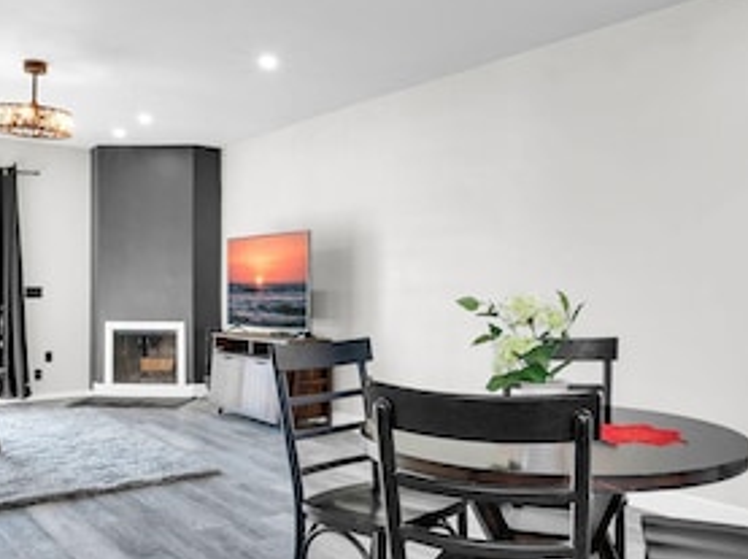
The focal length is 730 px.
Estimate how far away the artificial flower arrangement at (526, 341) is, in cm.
212.7
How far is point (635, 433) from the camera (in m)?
2.08
